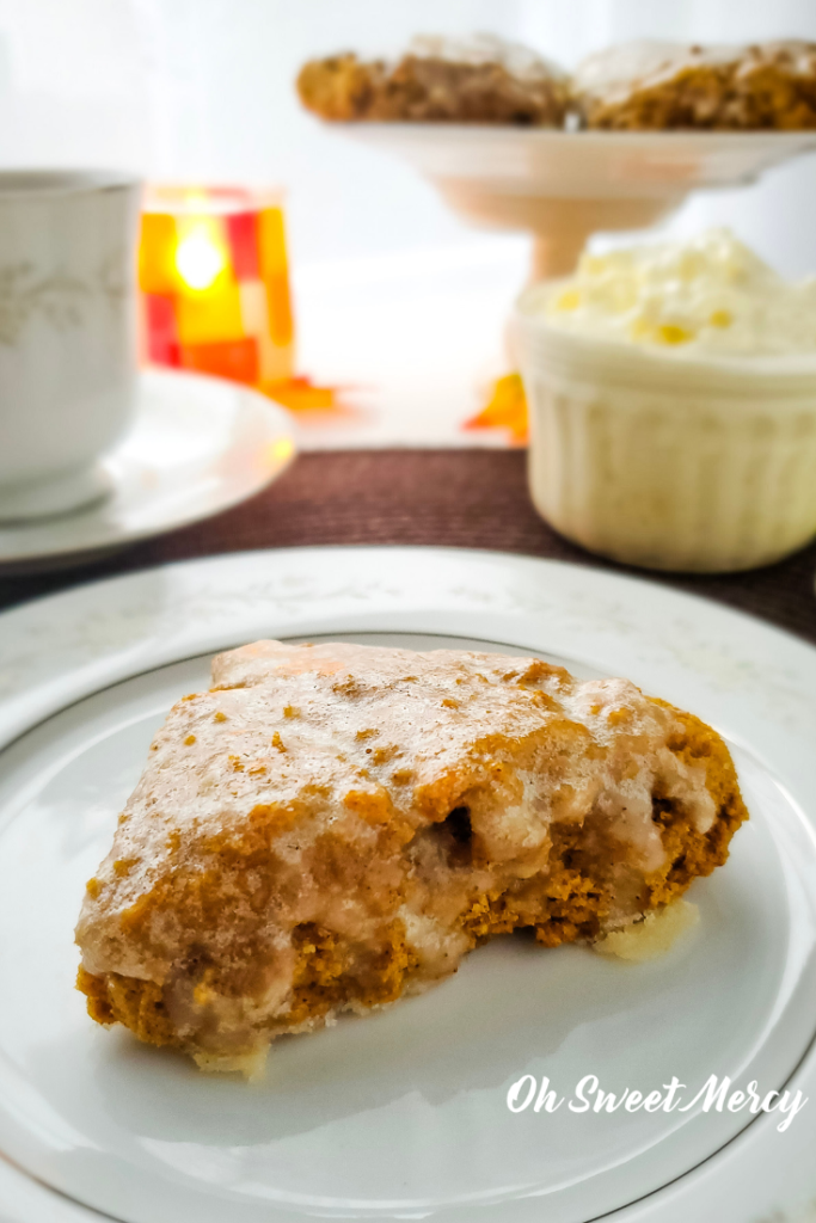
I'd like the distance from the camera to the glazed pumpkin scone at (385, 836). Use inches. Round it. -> 11 inches
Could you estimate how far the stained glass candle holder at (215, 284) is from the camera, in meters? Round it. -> 0.50 meters
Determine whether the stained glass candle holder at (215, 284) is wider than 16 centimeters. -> nope
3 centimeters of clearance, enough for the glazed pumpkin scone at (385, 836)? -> nope
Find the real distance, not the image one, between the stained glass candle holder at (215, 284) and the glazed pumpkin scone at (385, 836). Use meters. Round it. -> 0.27 meters
